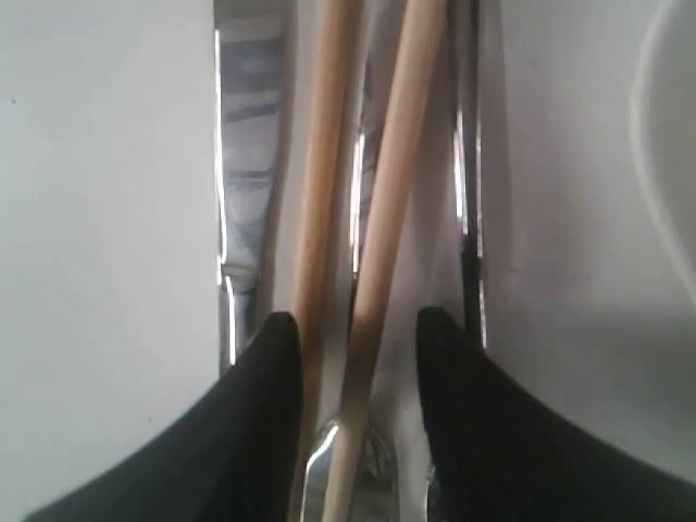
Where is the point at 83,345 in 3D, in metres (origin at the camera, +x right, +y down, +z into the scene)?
(-0.075, 0.030, 0.154)

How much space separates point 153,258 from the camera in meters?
0.14

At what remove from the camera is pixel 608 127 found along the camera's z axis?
0.11 m

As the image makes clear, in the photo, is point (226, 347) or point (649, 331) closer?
point (649, 331)

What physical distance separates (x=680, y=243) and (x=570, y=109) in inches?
1.33

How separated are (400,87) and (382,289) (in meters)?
0.04

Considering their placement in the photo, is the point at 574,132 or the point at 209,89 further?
the point at 209,89

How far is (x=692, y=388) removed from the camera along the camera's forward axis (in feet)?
0.37

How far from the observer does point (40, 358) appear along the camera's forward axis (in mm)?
158

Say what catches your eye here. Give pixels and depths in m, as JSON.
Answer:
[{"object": "wooden chopsticks", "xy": [323, 163], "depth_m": 0.121}, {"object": "steel knife", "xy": [245, 163], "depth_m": 0.132}]

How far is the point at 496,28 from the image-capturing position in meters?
0.11

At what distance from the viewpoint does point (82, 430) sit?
158mm

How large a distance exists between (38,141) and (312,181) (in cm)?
8.2

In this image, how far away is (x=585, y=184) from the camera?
0.358ft

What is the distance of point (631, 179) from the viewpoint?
106mm

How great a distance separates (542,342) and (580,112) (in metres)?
0.05

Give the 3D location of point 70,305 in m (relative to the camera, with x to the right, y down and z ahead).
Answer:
(-0.078, 0.018, 0.153)

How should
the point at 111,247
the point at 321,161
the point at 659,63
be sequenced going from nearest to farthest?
the point at 659,63 → the point at 321,161 → the point at 111,247
